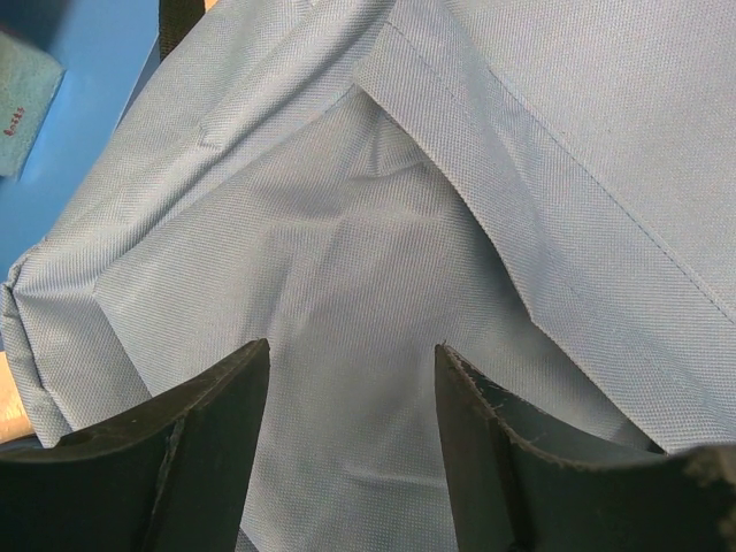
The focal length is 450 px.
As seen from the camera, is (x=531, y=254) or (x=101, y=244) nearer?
(x=531, y=254)

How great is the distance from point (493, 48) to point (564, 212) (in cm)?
7.1

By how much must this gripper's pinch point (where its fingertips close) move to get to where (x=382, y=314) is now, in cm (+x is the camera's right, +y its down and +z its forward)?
(1.1, -1.2, 1.9)

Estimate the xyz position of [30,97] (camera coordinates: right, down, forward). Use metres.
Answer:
(-0.175, -0.093, 0.225)

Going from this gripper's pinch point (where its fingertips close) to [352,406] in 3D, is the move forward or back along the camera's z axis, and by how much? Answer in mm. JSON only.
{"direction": "forward", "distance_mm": 20}

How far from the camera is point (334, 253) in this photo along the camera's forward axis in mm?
165

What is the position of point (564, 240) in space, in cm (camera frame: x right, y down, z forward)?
(6.9, -1.4, 16.4)

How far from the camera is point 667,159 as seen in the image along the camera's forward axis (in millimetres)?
160

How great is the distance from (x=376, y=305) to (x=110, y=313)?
4.30 inches

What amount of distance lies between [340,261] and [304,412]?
5.8cm

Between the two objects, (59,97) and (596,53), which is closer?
(596,53)

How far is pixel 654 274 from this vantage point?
16.0 cm

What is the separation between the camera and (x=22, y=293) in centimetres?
18.5

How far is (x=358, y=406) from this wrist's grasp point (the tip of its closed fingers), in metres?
0.031

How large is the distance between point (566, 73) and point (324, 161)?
9.8 centimetres

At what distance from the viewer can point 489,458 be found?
8.1 centimetres

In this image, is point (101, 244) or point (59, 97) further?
point (59, 97)

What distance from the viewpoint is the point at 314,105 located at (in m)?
0.182

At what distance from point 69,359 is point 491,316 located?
0.167m

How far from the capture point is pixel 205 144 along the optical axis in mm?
181

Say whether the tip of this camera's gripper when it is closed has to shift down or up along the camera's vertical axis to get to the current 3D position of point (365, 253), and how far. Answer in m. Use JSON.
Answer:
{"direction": "up", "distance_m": 0.034}

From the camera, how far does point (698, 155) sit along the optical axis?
0.156m

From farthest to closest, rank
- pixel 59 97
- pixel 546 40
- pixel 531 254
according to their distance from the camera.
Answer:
pixel 59 97
pixel 546 40
pixel 531 254

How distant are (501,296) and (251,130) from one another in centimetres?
12.0

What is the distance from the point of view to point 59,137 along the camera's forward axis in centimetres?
23.7

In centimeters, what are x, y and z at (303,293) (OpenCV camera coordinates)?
(-2.7, 0.5, 16.8)

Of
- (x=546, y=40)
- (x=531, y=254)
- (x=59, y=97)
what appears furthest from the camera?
(x=59, y=97)
